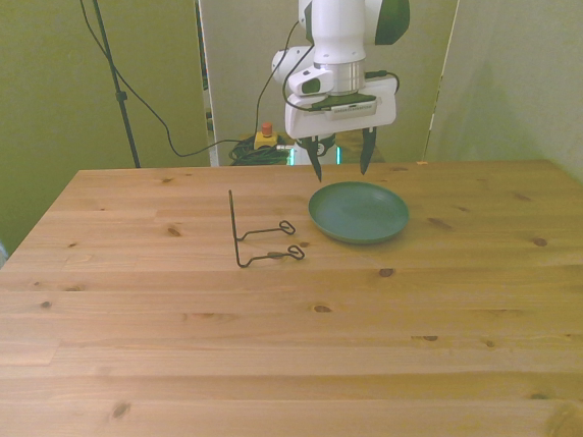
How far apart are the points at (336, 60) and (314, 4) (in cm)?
9.2
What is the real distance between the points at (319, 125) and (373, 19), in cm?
19.7
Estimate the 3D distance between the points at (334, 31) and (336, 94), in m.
0.102
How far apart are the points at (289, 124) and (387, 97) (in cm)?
17.7
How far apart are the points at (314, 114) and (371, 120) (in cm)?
10.6
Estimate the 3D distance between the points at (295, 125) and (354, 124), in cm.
10.8
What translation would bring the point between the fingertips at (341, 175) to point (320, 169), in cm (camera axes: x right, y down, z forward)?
-4.6, -1.0, -2.4
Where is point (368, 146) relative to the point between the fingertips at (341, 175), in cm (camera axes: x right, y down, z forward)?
4.2, -5.3, -3.5
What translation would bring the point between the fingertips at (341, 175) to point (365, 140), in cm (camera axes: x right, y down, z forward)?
3.4, -6.4, -4.2
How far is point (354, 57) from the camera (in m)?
0.638
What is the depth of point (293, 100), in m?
0.686
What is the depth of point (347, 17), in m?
0.607
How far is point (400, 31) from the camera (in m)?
0.690
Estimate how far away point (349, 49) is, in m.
0.632
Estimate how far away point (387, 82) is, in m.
0.701
